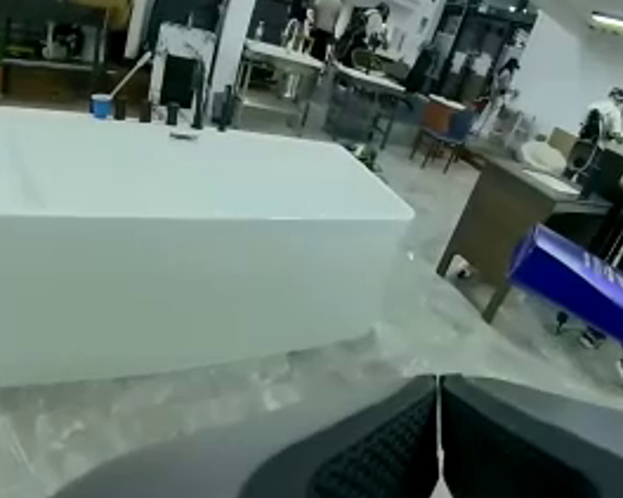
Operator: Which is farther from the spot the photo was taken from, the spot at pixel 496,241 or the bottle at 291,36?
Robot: The bottle at 291,36 is the farther one.
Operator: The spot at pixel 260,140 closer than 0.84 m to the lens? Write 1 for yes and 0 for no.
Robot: 0
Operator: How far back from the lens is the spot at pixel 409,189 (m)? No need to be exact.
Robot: Depth: 3.07 m.
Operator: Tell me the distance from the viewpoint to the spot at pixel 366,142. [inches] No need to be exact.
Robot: 159 in from the camera.
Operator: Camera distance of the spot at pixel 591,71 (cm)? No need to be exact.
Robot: Maybe 324 cm.
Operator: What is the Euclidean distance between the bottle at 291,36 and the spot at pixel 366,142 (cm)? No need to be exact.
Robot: They're about 145 cm apart.
